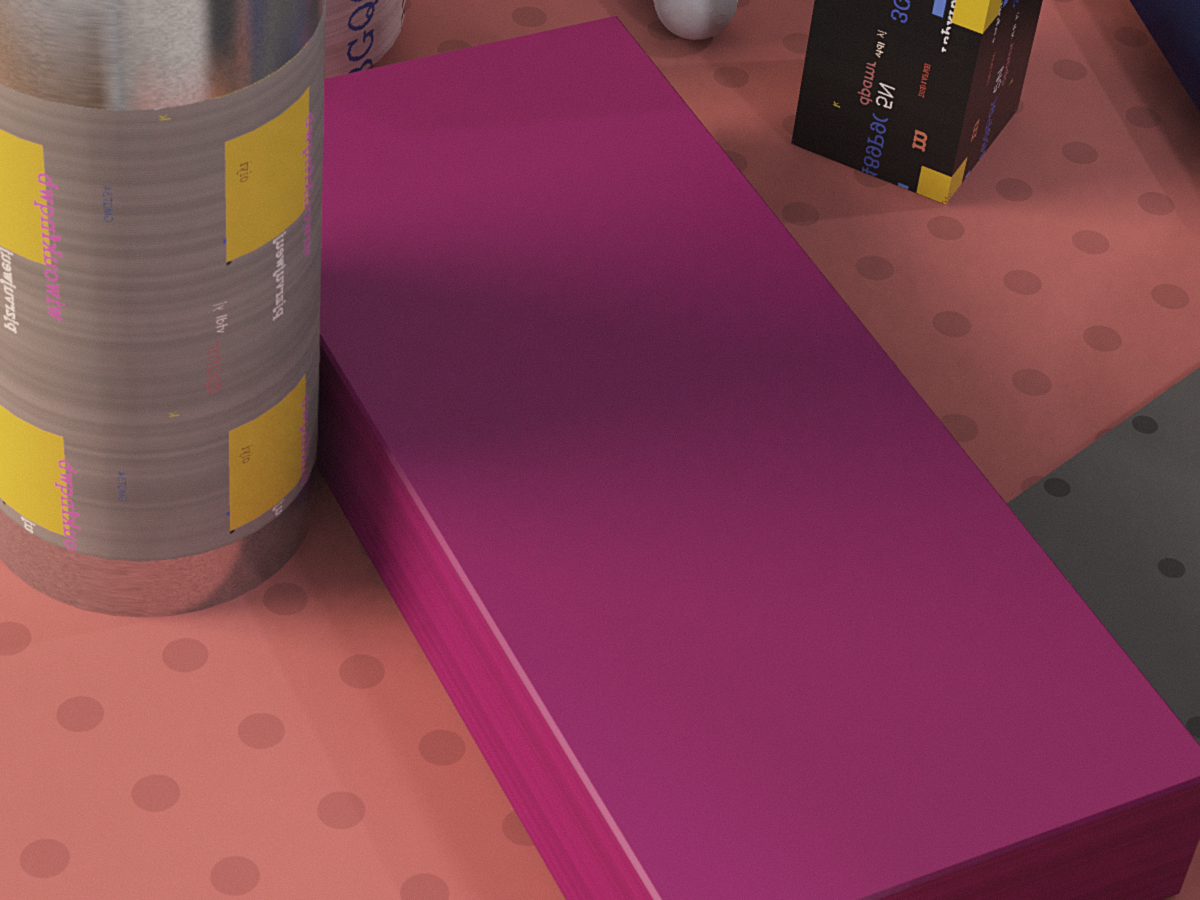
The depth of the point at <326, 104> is 56.9 centimeters.
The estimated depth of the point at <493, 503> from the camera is 49.0 centimeters.
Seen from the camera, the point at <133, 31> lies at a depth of 42.0 centimeters.
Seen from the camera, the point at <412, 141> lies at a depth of 56.3 centimeters.
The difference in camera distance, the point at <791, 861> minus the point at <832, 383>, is -8.2 centimeters.
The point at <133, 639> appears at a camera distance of 50.5 centimeters.
